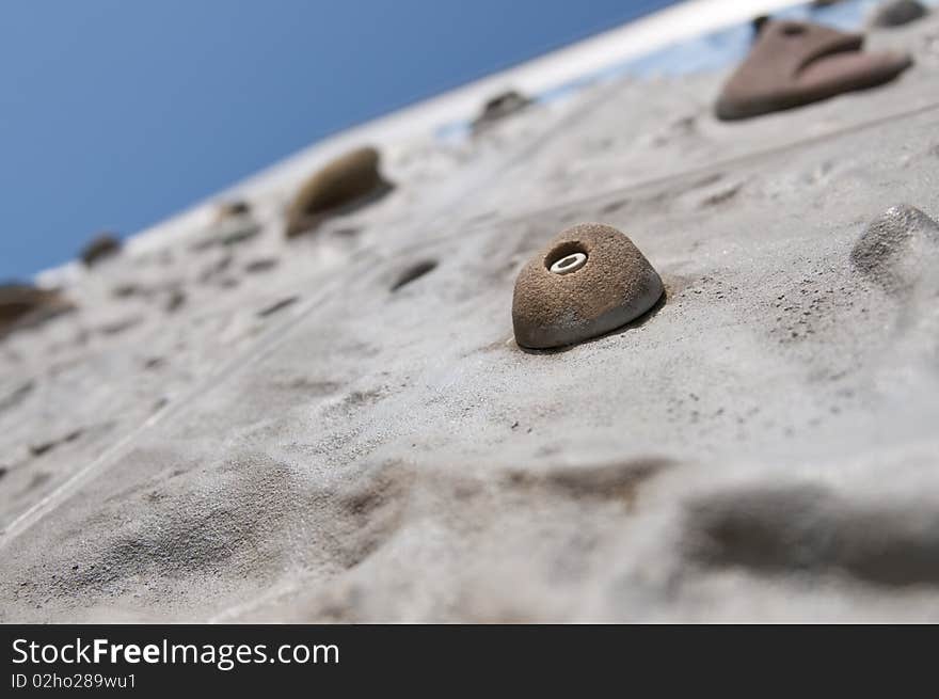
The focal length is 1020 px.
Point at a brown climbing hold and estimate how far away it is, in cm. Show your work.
Pixel: (804, 69)
Opposite edges: (725, 86), (906, 54)
Span in the image = √((906 - 725)² + (86 - 54)²) = 184 px
Actual span ≈ 16.6 cm
Distance from the camera = focal length × actual span / span in the image = 1020 × 16.6 / 184 = 92.0 cm
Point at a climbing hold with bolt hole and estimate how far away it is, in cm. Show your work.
Pixel: (582, 287)
Opposite edges: (512, 321), (645, 257)
Span in the image = √((645 - 512)² + (321 - 257)²) = 148 px
Actual span ≈ 8.2 cm
Distance from the camera = focal length × actual span / span in the image = 1020 × 8.2 / 148 = 56.5 cm
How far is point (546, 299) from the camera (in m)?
0.569
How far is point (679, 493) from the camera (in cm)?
43.9
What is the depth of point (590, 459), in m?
0.465
